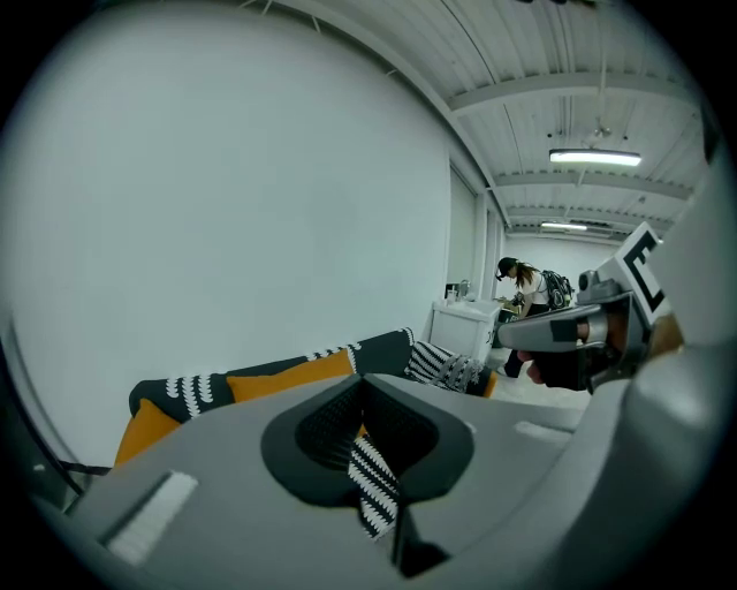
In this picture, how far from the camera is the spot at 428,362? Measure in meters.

about 1.108 meters

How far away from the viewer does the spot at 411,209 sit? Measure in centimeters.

about 116.9 centimeters

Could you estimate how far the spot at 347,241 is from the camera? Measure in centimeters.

about 86.2 centimeters

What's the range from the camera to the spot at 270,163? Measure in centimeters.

about 55.8 centimeters

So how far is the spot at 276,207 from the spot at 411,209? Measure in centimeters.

about 92.0 centimeters

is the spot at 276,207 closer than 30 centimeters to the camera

no

